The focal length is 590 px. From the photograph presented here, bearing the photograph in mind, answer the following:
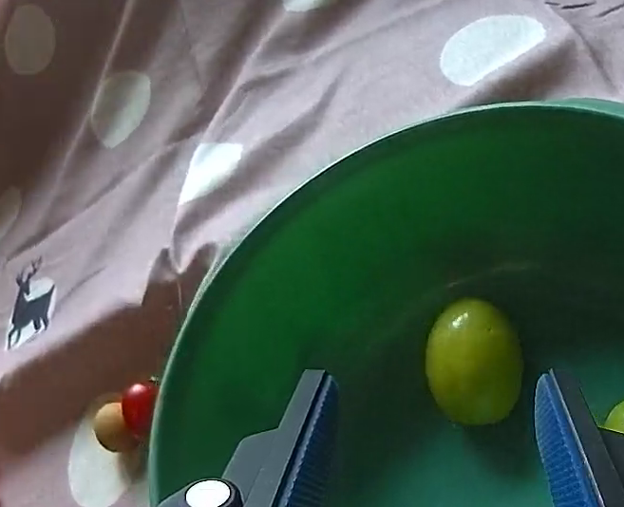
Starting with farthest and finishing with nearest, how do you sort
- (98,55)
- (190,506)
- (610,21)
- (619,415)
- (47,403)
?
1. (98,55)
2. (47,403)
3. (610,21)
4. (619,415)
5. (190,506)

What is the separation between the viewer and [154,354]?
31.5 cm

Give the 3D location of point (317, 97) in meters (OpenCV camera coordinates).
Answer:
(0.002, -0.101, 0.375)

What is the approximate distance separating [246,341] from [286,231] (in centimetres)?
4.4

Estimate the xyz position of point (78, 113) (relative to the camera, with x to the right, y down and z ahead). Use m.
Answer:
(-0.224, -0.125, 0.508)

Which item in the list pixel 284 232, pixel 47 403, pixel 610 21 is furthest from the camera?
pixel 47 403

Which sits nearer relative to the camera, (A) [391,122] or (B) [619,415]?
(B) [619,415]

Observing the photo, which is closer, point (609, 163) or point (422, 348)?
point (609, 163)

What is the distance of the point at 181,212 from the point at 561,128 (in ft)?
0.706

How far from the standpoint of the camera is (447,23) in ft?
1.178

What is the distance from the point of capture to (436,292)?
0.238m

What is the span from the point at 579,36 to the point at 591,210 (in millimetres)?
152

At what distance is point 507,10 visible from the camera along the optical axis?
13.29 inches

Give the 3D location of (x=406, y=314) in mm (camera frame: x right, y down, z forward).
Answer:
(39, 26, 241)

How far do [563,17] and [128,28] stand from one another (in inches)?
14.48

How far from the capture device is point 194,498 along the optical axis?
0.081 metres

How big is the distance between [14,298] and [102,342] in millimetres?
185

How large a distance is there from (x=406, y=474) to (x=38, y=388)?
0.807ft

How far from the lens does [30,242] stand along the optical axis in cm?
48.5

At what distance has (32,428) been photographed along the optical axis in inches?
13.53

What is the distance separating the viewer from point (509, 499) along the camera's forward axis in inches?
7.35

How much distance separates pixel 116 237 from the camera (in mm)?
411

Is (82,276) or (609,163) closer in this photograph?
(609,163)
